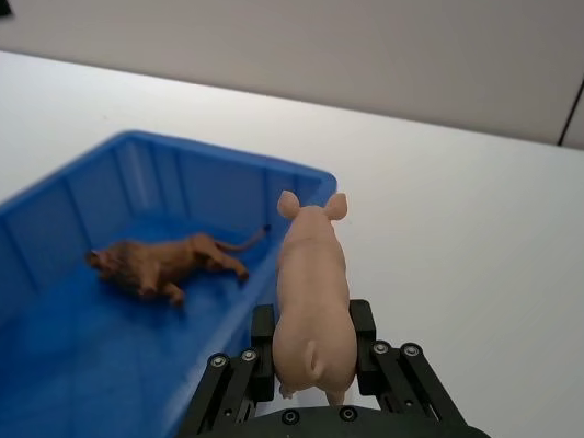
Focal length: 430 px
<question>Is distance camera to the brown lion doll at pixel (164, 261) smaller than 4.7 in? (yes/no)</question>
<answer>no</answer>
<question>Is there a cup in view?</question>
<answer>No, there isn't.</answer>
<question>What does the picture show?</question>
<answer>A black gripper holds a toy pig beside a blue box with a toy lion lying in it, on a white surface.</answer>
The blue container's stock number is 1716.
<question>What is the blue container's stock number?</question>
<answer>The blue container's stock number is 1716.</answer>
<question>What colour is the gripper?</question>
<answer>Black.</answer>
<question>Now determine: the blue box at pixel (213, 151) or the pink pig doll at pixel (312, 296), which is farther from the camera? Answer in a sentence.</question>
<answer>That's the blue box.</answer>
